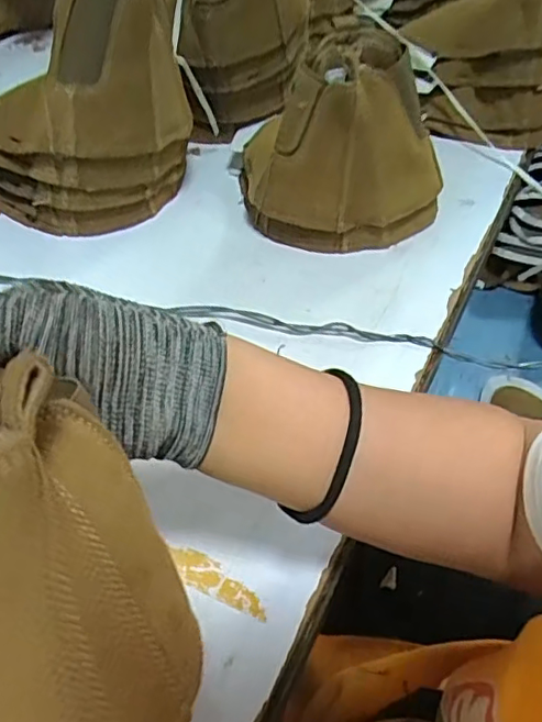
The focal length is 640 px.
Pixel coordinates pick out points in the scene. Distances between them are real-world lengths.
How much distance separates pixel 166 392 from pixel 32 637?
10.5 cm

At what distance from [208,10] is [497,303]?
1370 mm

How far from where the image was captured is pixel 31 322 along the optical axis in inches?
9.23

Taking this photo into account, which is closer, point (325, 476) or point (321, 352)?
point (325, 476)

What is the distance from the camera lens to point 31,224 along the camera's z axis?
0.627 meters

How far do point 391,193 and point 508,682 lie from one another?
0.412 metres

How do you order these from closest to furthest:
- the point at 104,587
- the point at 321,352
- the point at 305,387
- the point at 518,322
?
the point at 104,587
the point at 305,387
the point at 321,352
the point at 518,322

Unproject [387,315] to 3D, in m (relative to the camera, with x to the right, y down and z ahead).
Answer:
(0.096, -0.037, 0.530)

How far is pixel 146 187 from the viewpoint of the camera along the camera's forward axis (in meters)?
0.608

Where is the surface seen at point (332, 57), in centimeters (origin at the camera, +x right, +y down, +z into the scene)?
(5.1, -24.9, 53.1)

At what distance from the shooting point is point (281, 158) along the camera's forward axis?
1.806 ft

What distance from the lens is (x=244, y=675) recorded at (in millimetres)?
338

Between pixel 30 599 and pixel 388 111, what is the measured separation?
457mm

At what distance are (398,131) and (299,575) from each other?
36.4 cm

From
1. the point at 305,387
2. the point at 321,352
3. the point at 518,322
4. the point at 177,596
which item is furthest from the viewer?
the point at 518,322

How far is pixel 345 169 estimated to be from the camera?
0.540 meters

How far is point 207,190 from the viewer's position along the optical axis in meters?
0.684

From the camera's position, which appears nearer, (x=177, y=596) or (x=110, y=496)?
(x=110, y=496)

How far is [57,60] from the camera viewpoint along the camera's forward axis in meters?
0.540

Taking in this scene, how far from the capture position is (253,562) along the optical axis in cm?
38.4

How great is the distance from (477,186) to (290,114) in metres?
0.239

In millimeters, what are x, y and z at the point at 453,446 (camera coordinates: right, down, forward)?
(92, 43, 319)

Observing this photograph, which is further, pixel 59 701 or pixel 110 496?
pixel 110 496
